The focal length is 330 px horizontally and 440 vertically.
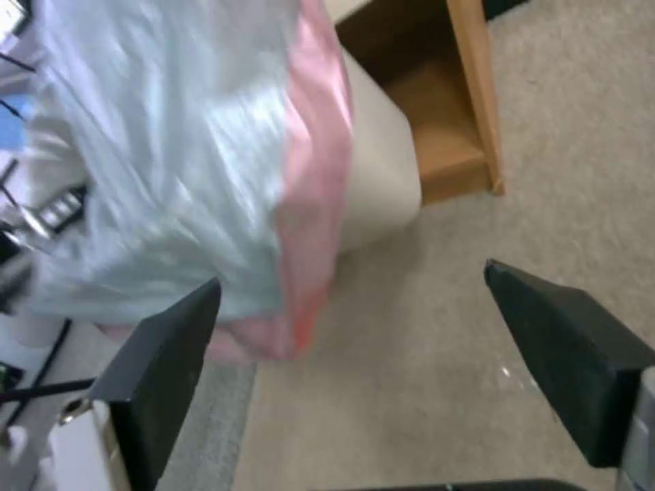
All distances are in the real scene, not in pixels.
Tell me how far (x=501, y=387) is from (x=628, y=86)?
14.80 inches

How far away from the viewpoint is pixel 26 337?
44.41 inches

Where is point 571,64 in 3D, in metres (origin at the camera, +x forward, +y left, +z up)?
(0.528, -0.394, 0.223)

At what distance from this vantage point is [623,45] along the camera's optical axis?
496mm

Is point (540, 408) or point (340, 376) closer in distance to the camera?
point (540, 408)

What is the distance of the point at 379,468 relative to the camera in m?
0.432

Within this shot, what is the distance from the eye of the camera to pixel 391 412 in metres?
0.452

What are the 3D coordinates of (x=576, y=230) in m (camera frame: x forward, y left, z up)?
(0.412, -0.314, 0.016)

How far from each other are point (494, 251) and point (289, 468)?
0.381 m

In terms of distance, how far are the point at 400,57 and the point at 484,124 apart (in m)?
0.274

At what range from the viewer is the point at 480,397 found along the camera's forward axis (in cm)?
40.0

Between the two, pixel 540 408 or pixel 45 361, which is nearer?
pixel 540 408

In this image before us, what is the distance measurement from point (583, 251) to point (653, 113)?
0.608 ft

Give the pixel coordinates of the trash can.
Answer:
(379, 170)

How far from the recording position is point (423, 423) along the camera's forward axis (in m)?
0.425

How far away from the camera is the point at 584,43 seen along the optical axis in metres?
0.531

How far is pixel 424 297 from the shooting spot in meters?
0.491

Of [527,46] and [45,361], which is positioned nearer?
[527,46]
